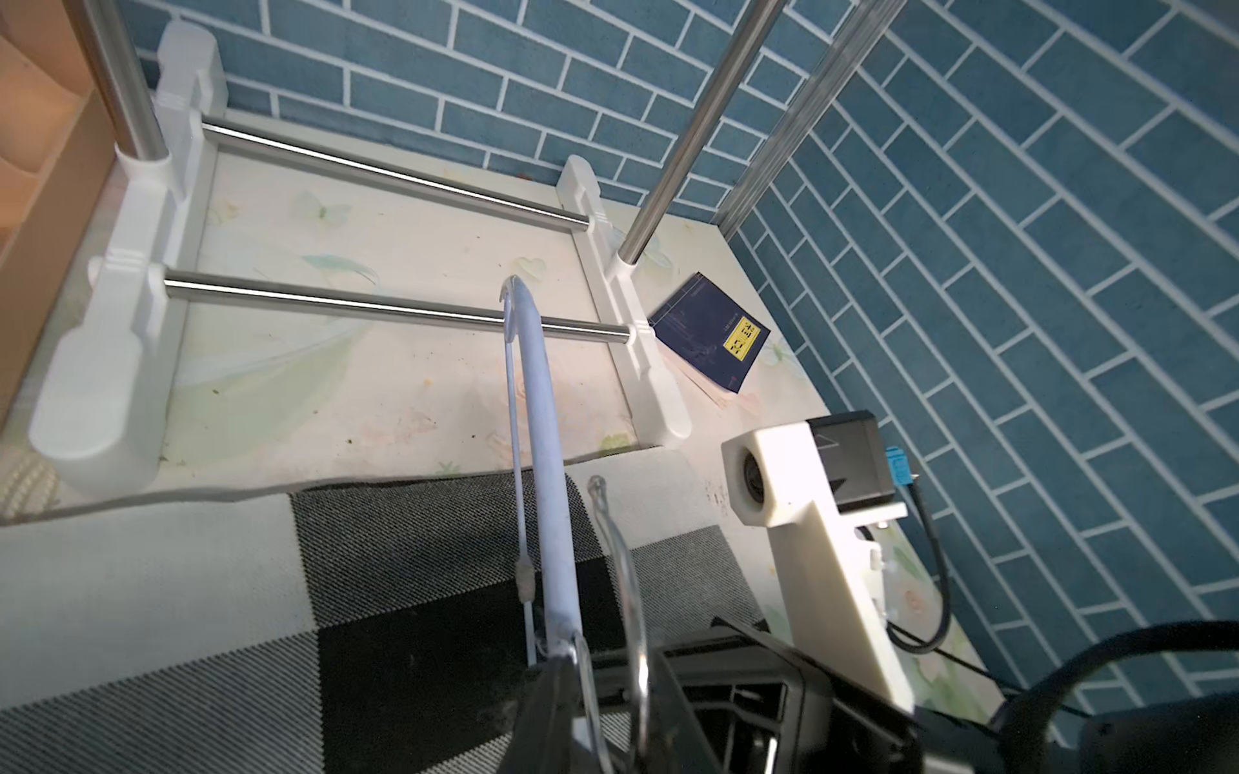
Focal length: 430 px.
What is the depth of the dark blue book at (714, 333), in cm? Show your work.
Actual span ≈ 13.1 cm
Endpoints: (669, 297), (752, 364)
Span in the image = √((752 − 669)² + (364 − 297)²) = 107 px
Distance from the camera = focal length × actual span / span in the image = 430 × 13.1 / 107 = 52.6 cm
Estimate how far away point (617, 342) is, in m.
0.434
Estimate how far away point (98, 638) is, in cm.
18.6
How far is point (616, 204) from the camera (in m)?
0.622
